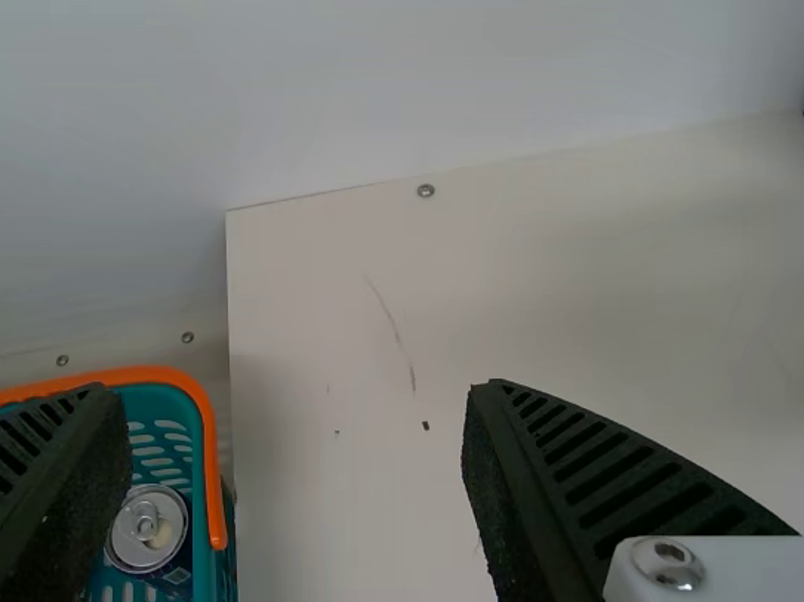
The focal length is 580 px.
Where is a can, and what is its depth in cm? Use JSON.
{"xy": [148, 546], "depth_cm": 34.3}
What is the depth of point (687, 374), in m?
0.367
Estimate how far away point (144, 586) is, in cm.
47.8
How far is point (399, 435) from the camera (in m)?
0.373
